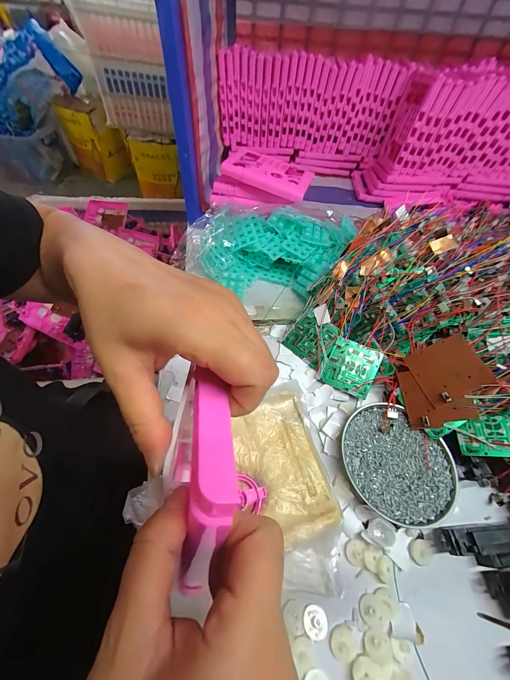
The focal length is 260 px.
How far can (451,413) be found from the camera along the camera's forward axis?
1.070ft

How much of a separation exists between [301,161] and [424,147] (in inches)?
11.09

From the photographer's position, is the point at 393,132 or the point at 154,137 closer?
the point at 393,132

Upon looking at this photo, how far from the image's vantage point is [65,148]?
1834mm

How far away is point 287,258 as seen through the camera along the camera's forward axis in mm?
459

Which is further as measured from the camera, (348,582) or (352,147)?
(352,147)

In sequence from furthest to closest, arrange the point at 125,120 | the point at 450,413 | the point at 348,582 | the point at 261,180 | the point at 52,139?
the point at 52,139 > the point at 125,120 > the point at 261,180 > the point at 450,413 > the point at 348,582

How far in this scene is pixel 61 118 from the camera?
5.525ft

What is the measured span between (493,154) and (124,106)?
1547 mm

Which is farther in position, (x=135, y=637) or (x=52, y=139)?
(x=52, y=139)

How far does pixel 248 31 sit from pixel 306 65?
0.197 meters

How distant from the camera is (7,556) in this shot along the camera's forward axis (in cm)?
17.1

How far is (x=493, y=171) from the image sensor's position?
0.564m

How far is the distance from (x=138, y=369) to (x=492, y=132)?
0.778 metres

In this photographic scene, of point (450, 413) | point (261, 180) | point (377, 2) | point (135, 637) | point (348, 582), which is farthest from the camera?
point (377, 2)

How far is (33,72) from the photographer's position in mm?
1585

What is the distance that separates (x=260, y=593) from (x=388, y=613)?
0.263 m

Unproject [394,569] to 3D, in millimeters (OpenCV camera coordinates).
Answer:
(146, 240, 275)

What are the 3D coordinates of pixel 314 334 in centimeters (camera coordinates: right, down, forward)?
(9.4, -0.9, 41.1)

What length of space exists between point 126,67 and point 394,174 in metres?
1.317

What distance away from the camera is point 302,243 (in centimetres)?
45.4

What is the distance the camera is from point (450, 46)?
2.018 ft

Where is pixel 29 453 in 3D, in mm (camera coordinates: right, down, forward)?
(-175, 88, 204)
